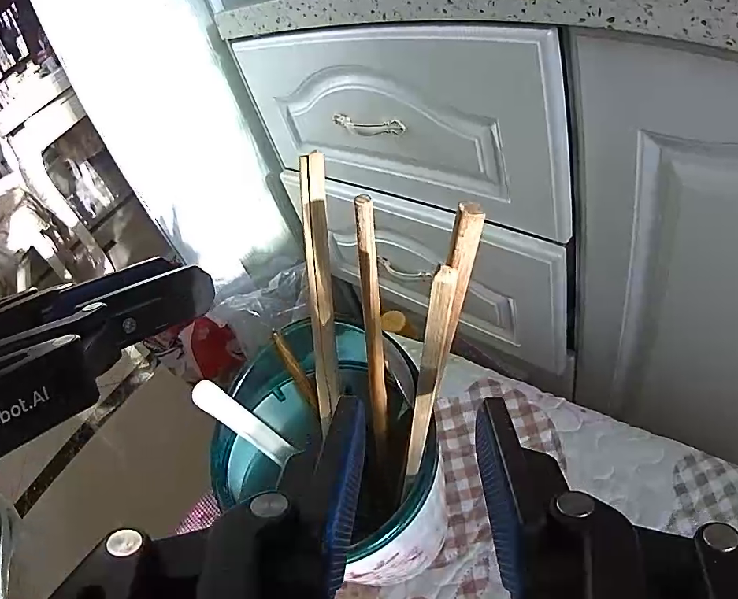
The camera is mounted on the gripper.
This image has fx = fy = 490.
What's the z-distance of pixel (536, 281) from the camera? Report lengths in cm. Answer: Approximately 49.3 centimeters
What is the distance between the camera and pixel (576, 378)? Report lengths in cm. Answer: Approximately 63.1 centimeters
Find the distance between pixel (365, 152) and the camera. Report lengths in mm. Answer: Approximately 569 millimeters
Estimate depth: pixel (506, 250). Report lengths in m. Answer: Approximately 0.493 meters
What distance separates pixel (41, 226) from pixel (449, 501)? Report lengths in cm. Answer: Approximately 172.1 centimeters
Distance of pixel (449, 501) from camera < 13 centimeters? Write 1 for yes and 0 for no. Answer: 0
